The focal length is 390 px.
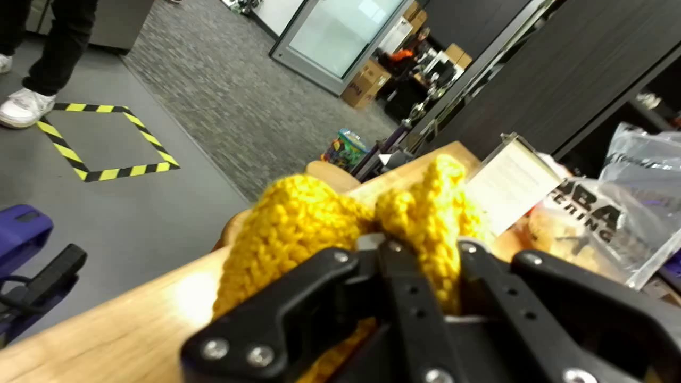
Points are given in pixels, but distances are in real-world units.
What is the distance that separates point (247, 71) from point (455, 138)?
2273 millimetres

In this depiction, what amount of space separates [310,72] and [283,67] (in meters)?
0.321

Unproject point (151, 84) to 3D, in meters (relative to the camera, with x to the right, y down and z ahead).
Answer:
(-1.067, -0.607, 2.201)

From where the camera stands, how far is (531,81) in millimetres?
1478

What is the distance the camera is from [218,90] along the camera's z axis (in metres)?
2.678

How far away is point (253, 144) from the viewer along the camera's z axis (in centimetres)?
240.9

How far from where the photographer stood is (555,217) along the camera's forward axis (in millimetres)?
777

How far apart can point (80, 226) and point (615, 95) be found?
185.7 cm

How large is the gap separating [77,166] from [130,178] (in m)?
0.183

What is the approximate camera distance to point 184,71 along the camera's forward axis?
2.584m

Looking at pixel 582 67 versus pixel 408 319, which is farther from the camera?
pixel 582 67

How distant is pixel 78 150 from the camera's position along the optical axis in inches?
59.17

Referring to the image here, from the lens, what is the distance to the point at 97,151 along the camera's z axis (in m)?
1.559

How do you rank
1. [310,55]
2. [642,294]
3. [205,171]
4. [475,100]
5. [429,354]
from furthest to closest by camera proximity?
[310,55]
[205,171]
[475,100]
[642,294]
[429,354]

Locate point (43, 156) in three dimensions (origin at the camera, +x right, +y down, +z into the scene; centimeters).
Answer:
(-104.9, -12.4, 137.8)

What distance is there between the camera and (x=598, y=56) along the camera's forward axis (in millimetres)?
1381

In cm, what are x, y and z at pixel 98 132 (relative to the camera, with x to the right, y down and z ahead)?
(-102.4, -25.1, 164.6)

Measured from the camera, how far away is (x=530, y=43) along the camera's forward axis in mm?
1485

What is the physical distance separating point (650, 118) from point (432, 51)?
3709 mm

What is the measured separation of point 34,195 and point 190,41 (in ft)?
7.055

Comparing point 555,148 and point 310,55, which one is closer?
point 555,148

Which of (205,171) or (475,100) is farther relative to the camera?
(205,171)

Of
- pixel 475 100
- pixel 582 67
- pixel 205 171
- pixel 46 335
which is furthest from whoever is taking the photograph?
pixel 205 171
